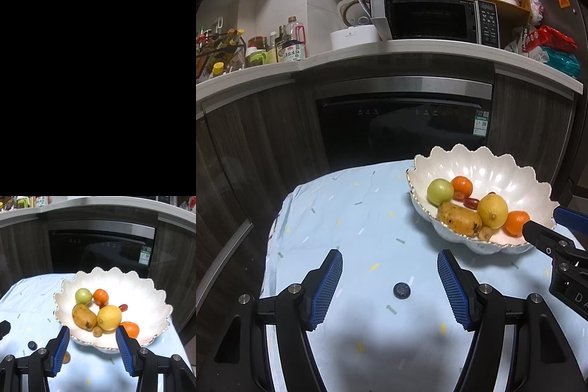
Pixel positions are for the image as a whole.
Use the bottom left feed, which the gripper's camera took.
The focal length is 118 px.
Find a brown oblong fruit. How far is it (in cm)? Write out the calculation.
Location: (84, 317)
Endpoints: (76, 325), (90, 310)
Apparent size = √((90 - 76)² + (325 - 310)²) = 21 px
True size ≈ 4.6 cm
Depth = focal length · true size / apparent size = 118 · 4.6 / 21 = 25.8 cm
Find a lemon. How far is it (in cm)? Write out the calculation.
Location: (109, 317)
Endpoints: (102, 330), (115, 306)
Apparent size = √((115 - 102)² + (330 - 306)²) = 27 px
True size ≈ 5.7 cm
Depth = focal length · true size / apparent size = 118 · 5.7 / 27 = 24.9 cm
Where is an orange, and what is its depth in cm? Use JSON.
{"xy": [131, 328], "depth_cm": 22.0}
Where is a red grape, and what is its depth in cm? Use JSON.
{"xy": [123, 307], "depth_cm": 30.4}
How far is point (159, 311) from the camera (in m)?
0.259
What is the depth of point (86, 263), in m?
0.617
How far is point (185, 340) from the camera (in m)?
0.471
